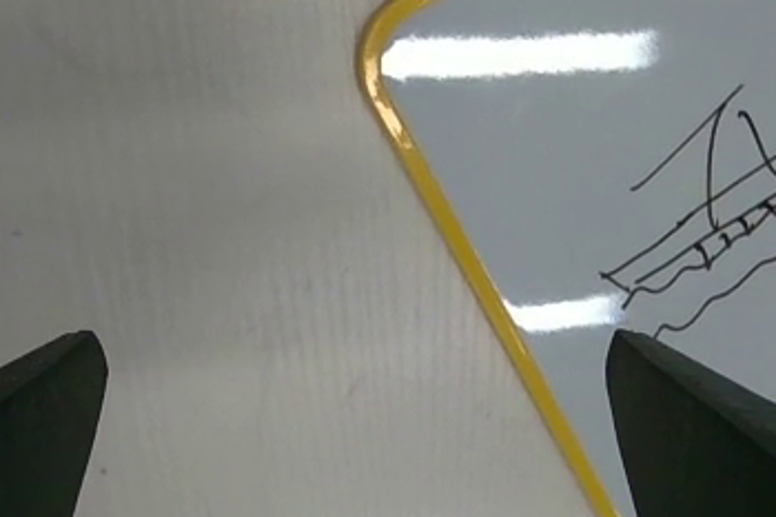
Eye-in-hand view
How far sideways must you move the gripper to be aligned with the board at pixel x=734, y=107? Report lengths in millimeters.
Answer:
Best guess: 118 millimeters right.
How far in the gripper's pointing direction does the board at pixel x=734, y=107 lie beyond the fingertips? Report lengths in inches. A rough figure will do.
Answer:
5 inches or so.
